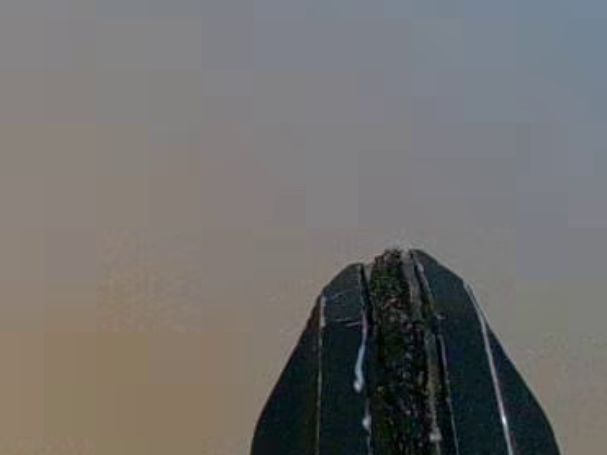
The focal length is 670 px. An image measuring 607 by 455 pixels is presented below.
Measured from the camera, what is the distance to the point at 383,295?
3.50 inches

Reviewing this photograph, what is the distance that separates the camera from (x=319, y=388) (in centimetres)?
7.9

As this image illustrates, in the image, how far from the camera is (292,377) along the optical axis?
0.086m

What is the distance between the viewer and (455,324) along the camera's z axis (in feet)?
0.266

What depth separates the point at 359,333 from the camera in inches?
3.33

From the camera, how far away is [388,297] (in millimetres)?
88

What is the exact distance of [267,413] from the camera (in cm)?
8.5
